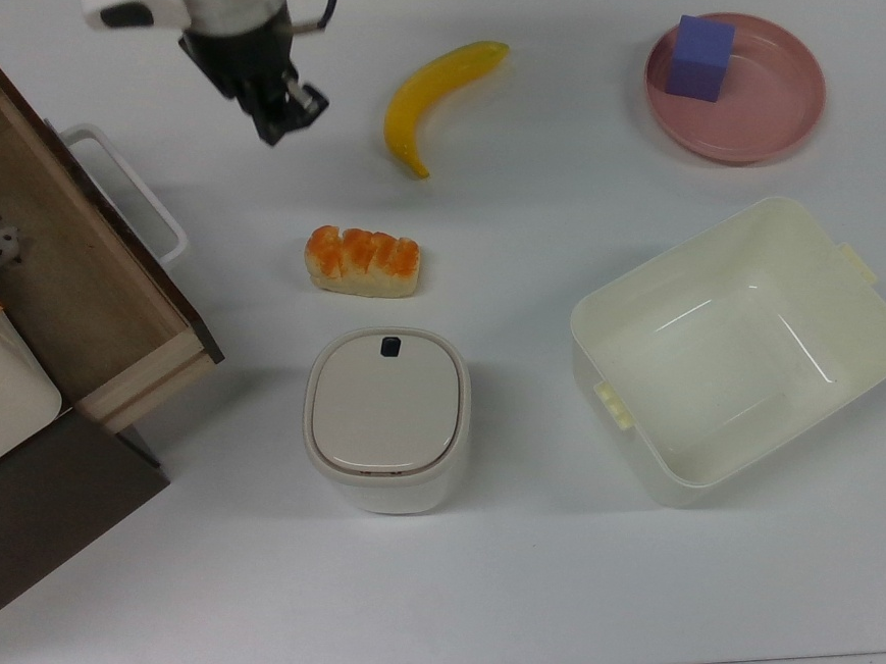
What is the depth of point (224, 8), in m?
0.567
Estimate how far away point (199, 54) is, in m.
0.629
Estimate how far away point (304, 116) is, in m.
0.680
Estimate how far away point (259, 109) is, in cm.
70.3
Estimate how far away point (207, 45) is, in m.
0.610
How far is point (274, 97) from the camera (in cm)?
68.5
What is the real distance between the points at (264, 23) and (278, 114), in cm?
10.8
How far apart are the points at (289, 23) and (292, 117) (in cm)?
7.7
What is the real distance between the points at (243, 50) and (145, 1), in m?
0.072
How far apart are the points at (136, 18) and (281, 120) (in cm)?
15.0
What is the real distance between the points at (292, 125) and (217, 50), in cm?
9.9
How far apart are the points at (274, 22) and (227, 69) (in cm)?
4.8
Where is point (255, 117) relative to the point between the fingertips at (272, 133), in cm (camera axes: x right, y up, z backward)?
-0.4, 0.6, 3.5
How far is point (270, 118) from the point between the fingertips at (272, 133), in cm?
4.7
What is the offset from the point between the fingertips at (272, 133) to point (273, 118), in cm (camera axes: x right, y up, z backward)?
1.4, 0.3, 4.7
